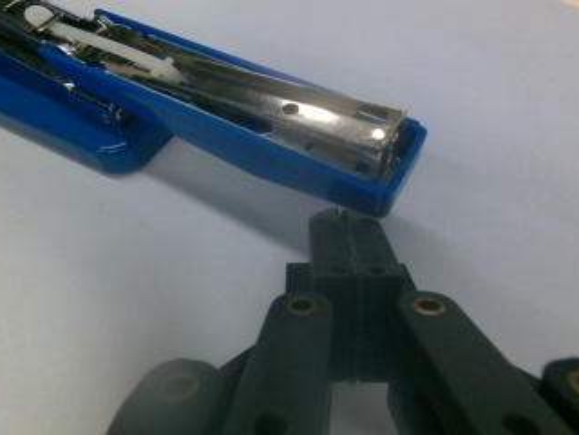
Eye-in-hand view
Estimate, in the real 3D scene, the distance from the point at (174, 84) to the point at (569, 149). -> 133 millimetres
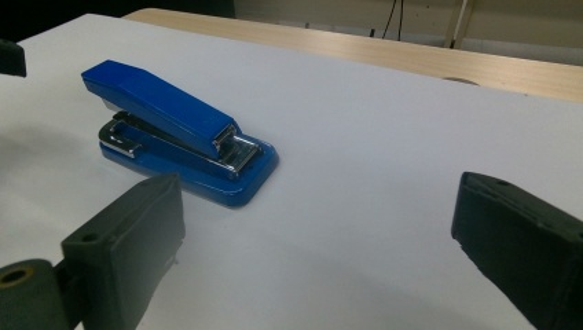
Estimate, in the real 3D scene, the distance from the point at (125, 294) to the point at (501, 17). -> 1412 millimetres
